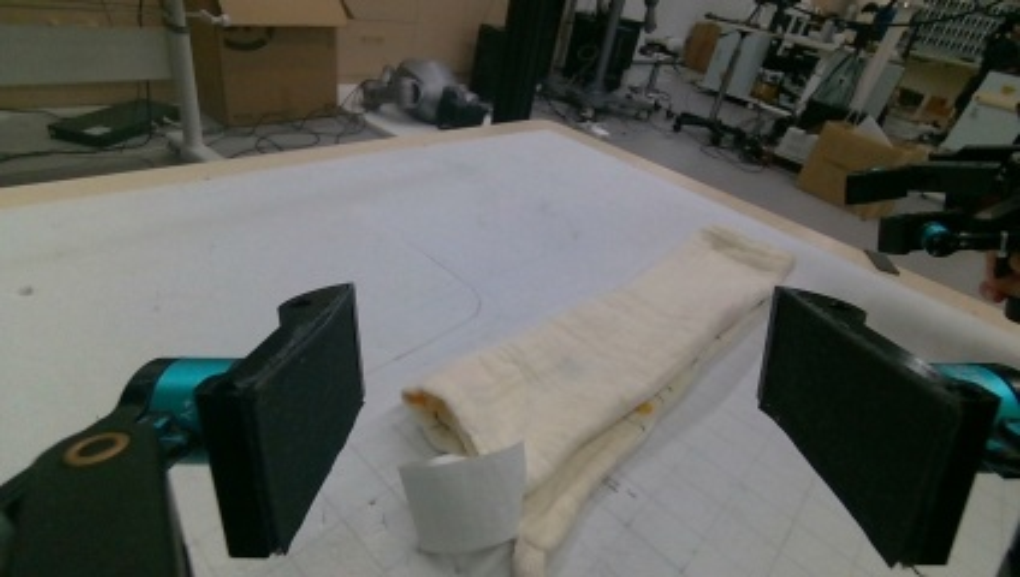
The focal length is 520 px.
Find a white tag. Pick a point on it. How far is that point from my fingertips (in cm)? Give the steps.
Where the fingertips would meet: at (554, 323), depth ≈ 11.4 cm
White tag: at (465, 496), depth ≈ 17.2 cm
Ahead = object depth - fingertip depth = 17.2 - 11.4 = 5.8 cm
Right of the fingertips ≈ -2.4 cm
Down from the fingertips ≈ 6.1 cm
Straight-line distance = √(ahead² + right² + down²) = √(5.8² + (-2.4)² + 6.1²) = 8.8 cm
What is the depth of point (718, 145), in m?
3.375
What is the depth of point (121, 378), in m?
0.215
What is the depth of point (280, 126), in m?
2.245
